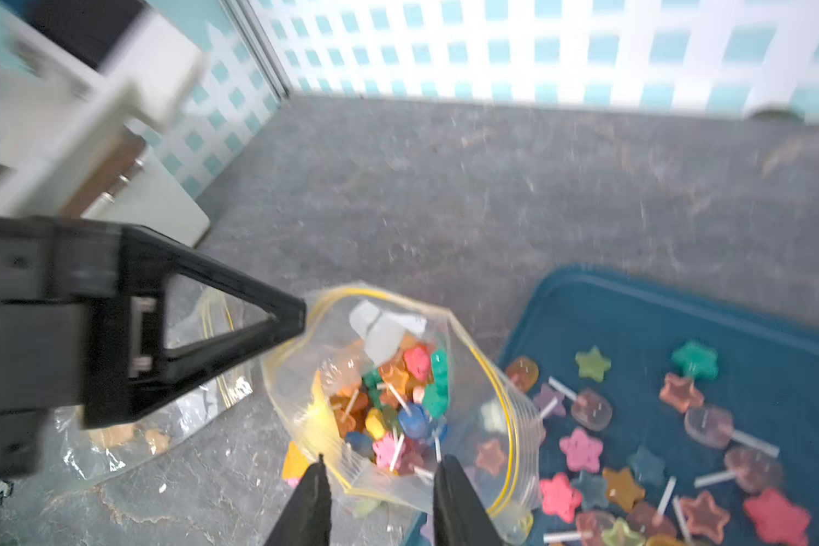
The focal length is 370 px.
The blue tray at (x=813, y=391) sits 11.8 in from the gripper's fingertips.
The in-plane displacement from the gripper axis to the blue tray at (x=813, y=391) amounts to 10.6 in right and 2.8 in down.
